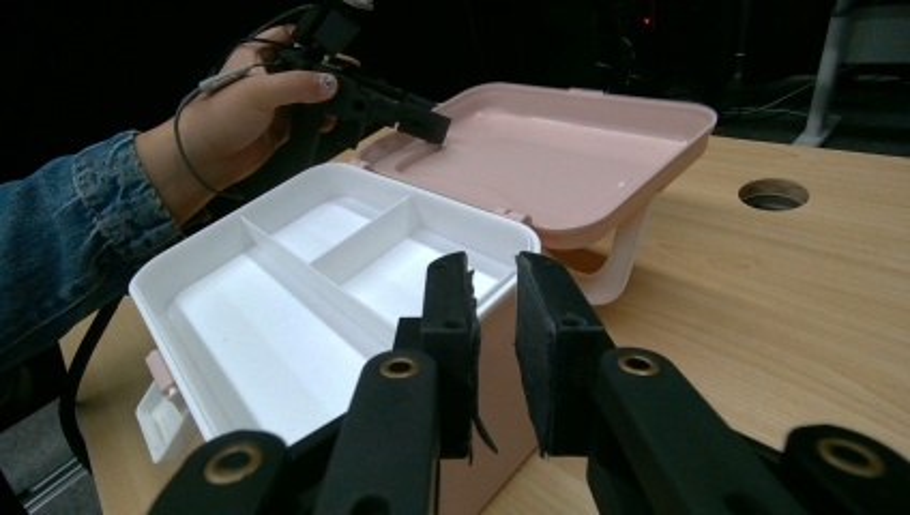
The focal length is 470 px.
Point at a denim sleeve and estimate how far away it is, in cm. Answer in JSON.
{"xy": [86, 222], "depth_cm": 31.3}
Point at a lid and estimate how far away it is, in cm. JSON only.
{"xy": [556, 157], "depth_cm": 35.0}
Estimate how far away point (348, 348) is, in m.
0.228
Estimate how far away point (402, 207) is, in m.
0.281
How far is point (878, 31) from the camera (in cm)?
127.8
